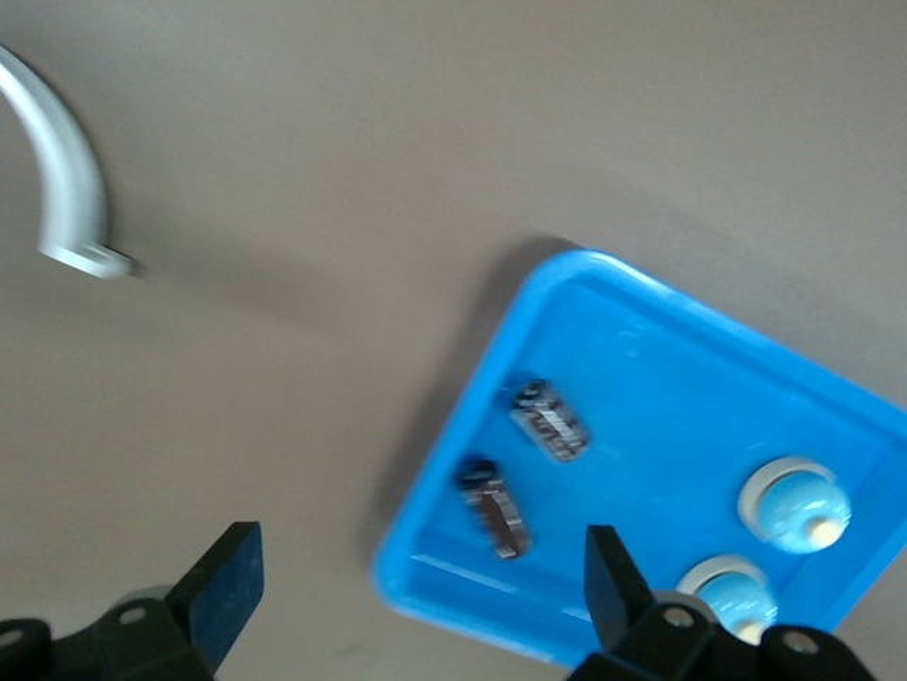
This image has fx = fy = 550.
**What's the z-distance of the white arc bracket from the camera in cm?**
27.7 cm.

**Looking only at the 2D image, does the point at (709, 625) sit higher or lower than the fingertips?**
Lower.

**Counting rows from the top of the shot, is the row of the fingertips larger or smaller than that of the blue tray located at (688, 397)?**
Larger.

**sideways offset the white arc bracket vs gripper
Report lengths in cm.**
Left: 18.5 cm.

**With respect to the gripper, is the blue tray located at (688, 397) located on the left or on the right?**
Right.

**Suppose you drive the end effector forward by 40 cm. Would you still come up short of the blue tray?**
No.

